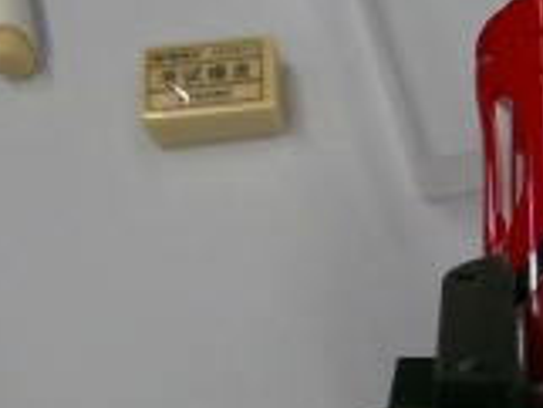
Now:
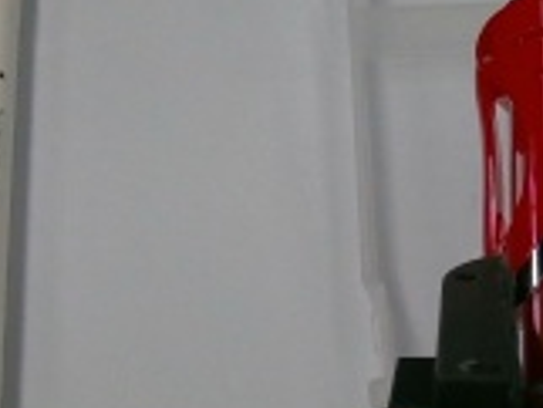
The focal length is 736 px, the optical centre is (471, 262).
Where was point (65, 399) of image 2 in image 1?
[84, 17]
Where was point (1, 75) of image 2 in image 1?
out of view
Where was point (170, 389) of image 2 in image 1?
out of view
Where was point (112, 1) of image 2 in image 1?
out of view
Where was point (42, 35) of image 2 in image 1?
out of view
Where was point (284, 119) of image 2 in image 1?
out of view
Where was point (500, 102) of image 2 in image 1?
on the gripper
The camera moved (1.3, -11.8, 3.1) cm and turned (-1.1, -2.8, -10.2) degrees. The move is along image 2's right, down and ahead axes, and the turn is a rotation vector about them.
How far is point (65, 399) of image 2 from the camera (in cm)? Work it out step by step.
In image 1: (84, 17)
Lens distortion: small
Corrected for the turn = (84, 17) rotated by (1.1, 2.8, 10.2) degrees = (175, -54)
Shift in y = -54 − 399 = -453 px
Pixels from centre = -54 − 262 = -316 px
Depth = (focal length × move down − pixels from centre × move ahead) ÷ shift = (736 × (-11.8) − (-316) × 3.1) ÷ (-453) = (-8684.8 − (-979.6)) ÷ (-453) = -7705.2 ÷ (-453) = 17.0 cm
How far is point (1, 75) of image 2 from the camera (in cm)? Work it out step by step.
In image 1: out of view, so can't triangulate
Depth ≈ 18.5 cm
